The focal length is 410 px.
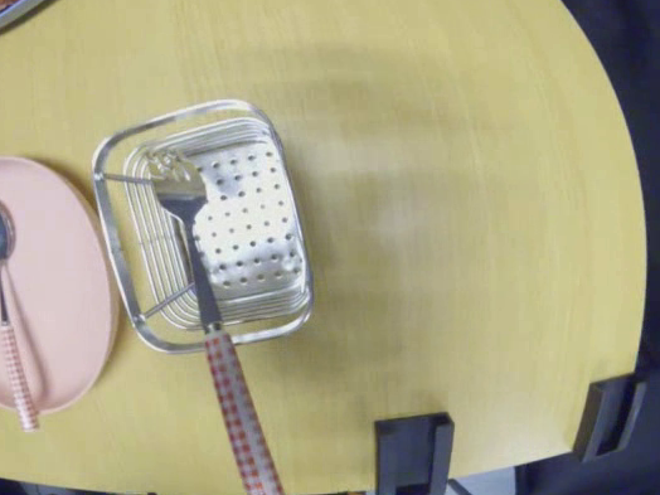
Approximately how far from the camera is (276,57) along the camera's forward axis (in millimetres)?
235

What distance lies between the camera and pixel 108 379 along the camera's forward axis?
0.786 feet

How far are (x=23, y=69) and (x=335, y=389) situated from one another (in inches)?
14.62

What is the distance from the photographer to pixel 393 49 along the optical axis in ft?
0.781

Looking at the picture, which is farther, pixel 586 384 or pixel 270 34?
pixel 586 384

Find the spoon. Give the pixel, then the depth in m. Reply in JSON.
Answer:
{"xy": [4, 301], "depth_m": 0.217}

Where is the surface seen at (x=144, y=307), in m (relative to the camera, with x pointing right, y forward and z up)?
(-0.119, 0.240, -0.042)

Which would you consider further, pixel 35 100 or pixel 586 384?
pixel 586 384

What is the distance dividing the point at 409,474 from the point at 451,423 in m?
0.054

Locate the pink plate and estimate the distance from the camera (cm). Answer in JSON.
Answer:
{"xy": [66, 271], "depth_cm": 23.2}

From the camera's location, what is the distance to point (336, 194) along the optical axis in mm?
243

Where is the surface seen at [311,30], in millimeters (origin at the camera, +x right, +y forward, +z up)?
(-3, 235, 170)

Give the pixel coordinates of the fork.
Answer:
(227,373)

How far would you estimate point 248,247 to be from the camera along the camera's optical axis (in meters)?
0.238

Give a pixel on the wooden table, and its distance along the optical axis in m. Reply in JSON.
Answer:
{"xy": [449, 183], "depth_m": 0.246}

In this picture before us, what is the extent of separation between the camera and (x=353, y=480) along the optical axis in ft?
0.832

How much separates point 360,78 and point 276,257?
0.143m

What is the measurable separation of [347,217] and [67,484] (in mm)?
348

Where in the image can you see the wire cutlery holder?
(202, 116)

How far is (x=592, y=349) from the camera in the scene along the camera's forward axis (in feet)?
0.844

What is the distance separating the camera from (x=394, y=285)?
24.7 cm
